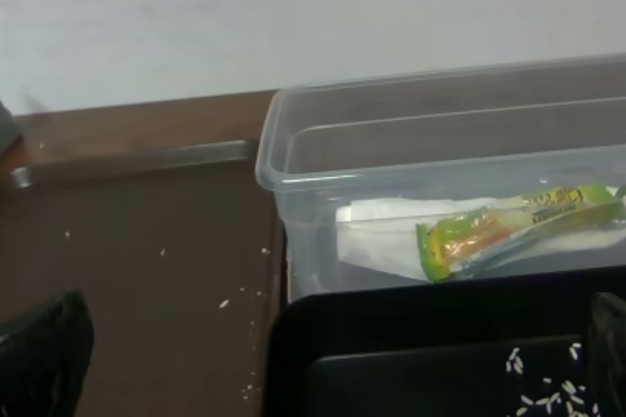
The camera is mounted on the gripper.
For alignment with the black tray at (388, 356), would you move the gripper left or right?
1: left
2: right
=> 2: right
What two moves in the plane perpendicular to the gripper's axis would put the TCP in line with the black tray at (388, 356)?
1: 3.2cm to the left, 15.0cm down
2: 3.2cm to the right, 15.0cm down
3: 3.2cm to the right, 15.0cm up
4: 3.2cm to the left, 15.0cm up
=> 2: 3.2cm to the right, 15.0cm down
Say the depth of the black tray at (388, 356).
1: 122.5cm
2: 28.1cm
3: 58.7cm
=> 2: 28.1cm
